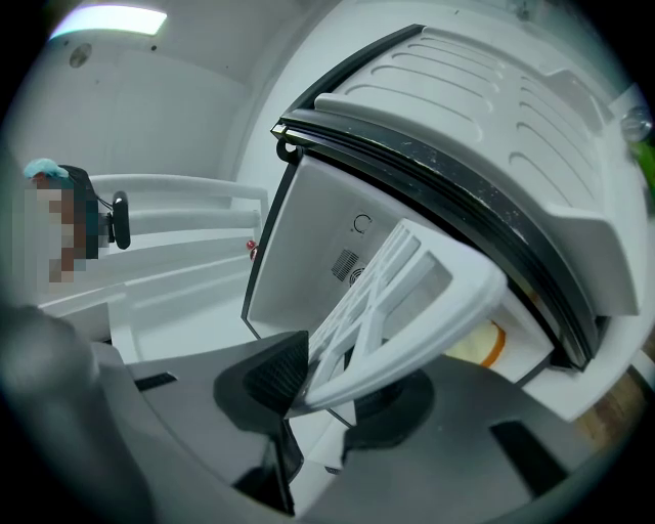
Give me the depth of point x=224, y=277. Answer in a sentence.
Point x=224, y=277 sits about 90.9 cm away.

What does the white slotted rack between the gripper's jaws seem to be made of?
It seems to be made of plastic.

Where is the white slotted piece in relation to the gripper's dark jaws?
The white slotted piece is between the gripper's dark jaws.

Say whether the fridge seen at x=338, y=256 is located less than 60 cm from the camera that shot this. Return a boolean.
True

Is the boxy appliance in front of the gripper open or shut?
It is open.

